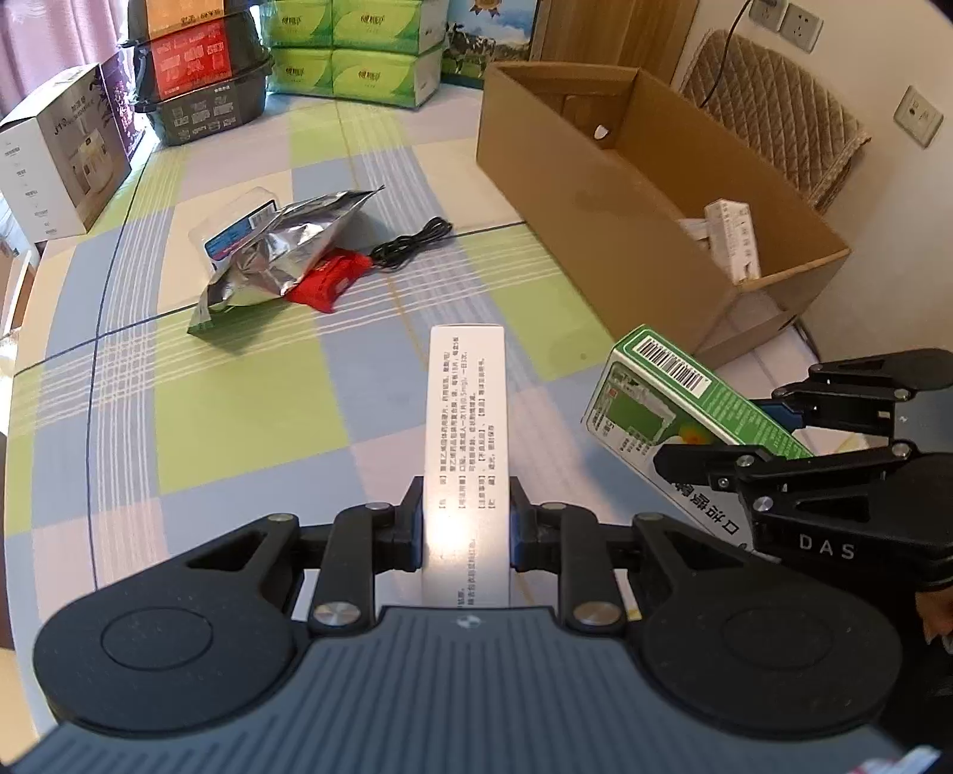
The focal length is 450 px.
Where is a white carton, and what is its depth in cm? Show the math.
Position in the image: (464, 447)
Endpoints: (424, 466), (507, 466)
Apparent span = 507 - 424 = 83 px
Physical span ≈ 2.3 cm
Depth = focal length · physical span / apparent span = 450 · 2.3 / 83 = 12.5 cm
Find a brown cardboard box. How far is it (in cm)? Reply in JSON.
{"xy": [603, 202], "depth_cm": 30.0}
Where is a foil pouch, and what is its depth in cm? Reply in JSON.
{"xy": [273, 259], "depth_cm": 31.9}
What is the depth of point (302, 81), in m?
0.52
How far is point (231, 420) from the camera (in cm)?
29.0
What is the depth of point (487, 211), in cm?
42.9
